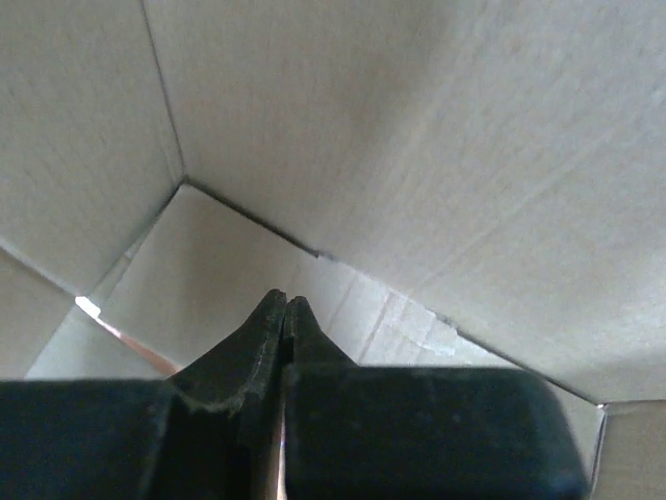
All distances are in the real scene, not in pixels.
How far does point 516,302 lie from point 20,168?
0.134 m

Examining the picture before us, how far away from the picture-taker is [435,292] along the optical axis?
15.7 centimetres

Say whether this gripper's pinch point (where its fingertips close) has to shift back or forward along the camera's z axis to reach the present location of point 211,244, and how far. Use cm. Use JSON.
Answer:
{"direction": "forward", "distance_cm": 1.9}

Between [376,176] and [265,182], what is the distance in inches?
1.67

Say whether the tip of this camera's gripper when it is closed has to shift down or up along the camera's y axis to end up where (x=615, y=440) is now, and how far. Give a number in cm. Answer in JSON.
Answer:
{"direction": "down", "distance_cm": 5.1}

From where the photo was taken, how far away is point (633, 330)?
0.122 metres

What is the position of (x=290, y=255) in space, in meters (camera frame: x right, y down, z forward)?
(-0.016, 0.002, 0.171)

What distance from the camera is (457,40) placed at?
7.3cm

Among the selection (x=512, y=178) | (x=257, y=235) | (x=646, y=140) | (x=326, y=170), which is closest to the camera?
(x=646, y=140)

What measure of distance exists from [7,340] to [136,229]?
53 millimetres

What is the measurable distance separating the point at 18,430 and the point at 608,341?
0.143 meters

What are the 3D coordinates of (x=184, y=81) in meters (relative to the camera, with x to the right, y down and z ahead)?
(-0.039, -0.044, 0.113)

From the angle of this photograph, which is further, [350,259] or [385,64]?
[350,259]

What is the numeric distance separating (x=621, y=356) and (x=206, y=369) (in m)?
0.121

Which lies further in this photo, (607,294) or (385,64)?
(607,294)

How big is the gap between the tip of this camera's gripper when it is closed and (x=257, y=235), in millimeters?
34

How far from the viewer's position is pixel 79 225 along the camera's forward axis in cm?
12.2

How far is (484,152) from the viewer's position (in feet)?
0.299

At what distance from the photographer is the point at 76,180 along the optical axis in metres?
0.109

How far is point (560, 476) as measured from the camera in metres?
0.032

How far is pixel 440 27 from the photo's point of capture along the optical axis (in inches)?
2.86

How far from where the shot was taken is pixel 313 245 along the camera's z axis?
0.552ft

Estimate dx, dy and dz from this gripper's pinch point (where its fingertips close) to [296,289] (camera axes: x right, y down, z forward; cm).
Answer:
(0.1, -0.2, 2.3)

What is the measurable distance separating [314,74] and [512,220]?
55 millimetres

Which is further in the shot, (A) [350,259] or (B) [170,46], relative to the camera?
(A) [350,259]

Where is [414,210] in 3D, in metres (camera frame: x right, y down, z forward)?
(0.021, -0.010, 0.120)

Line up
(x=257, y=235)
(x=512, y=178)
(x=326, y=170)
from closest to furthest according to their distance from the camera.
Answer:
(x=512, y=178), (x=326, y=170), (x=257, y=235)
